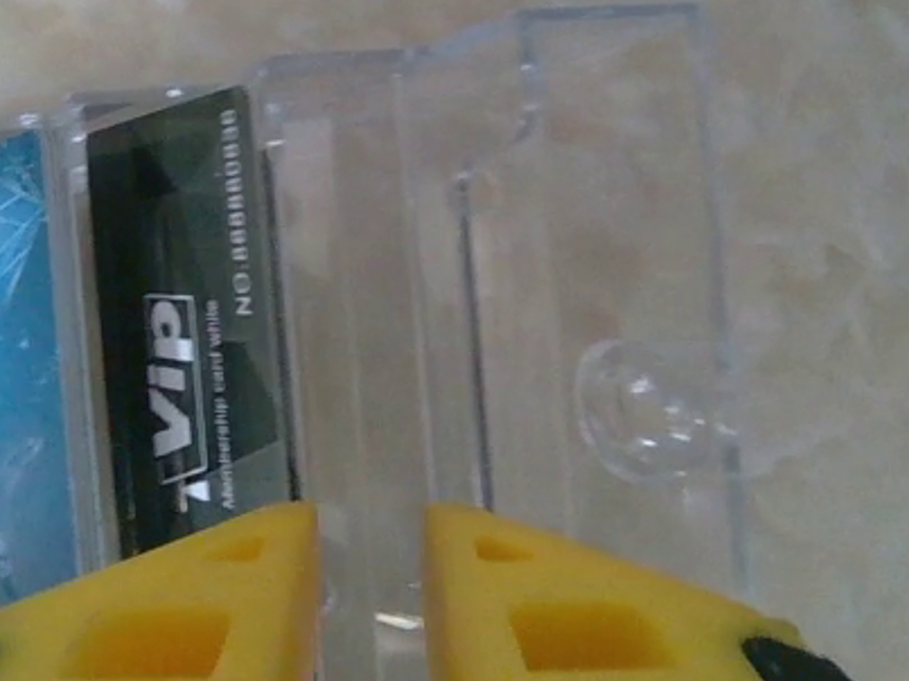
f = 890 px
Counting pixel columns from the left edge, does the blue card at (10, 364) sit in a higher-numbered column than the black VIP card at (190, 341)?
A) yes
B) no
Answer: B) no
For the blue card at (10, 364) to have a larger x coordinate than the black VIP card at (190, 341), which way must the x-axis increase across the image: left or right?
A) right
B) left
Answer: B) left
